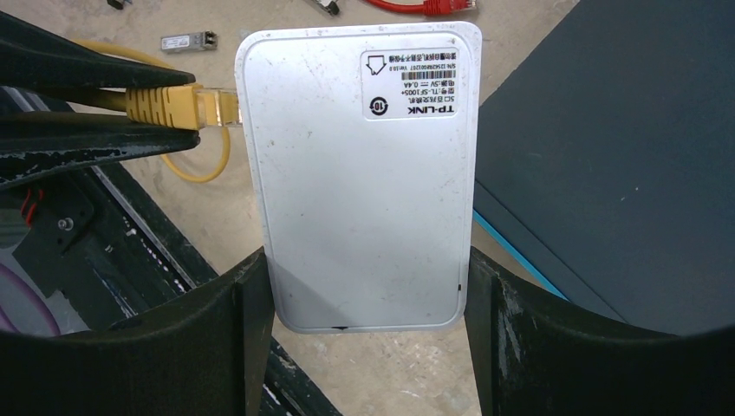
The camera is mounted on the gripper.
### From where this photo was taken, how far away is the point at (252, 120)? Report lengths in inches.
4.3in, roughly.

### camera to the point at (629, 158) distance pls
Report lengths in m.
Estimated at 0.244m.

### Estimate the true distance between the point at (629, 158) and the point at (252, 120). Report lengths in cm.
I'd say 24.3cm.

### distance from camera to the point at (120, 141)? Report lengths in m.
Roughly 0.108m.

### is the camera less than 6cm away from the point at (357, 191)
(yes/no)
no

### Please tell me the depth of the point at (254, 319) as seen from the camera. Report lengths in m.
Maybe 0.112m.

